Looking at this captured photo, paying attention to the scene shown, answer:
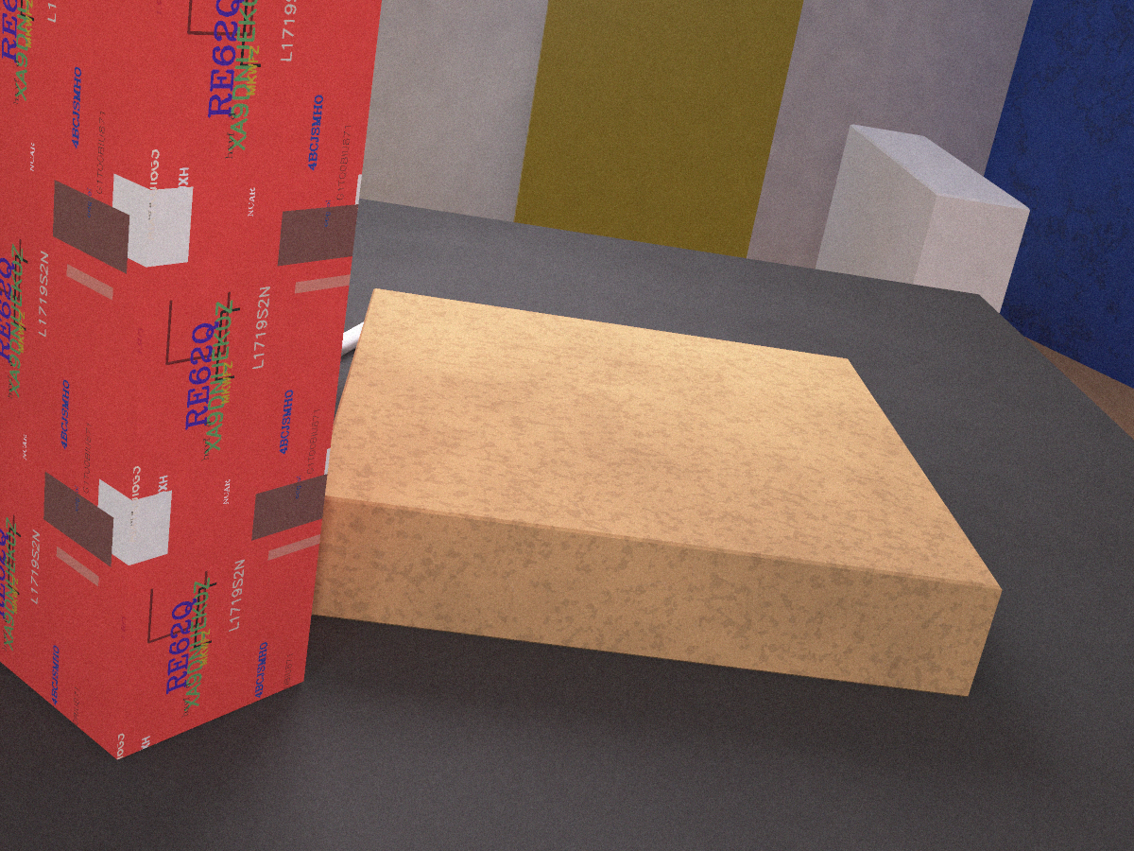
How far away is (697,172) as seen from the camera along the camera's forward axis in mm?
2415

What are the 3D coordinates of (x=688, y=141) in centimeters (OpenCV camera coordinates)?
(20.7, -48.5, 239.4)

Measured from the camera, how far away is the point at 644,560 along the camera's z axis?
38.6 centimetres

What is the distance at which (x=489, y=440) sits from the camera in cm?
42.9

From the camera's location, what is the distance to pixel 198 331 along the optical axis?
29.0 cm

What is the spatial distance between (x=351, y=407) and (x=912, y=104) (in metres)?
3.708

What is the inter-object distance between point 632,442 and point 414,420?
0.229 ft

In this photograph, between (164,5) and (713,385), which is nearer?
(164,5)

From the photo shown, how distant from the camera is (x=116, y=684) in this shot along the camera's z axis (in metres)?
0.310

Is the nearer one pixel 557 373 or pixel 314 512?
pixel 314 512

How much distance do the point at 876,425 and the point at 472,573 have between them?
18.3cm

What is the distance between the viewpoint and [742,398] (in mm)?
503

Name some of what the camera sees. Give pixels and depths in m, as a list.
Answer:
- box (640,500): 0.407 m

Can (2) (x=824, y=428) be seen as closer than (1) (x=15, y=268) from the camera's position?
No

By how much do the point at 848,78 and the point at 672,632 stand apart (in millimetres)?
3558

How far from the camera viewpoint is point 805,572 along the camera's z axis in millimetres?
389

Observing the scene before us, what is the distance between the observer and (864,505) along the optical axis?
0.432 m

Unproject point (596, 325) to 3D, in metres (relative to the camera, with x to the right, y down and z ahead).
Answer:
(0.012, -0.039, 0.554)
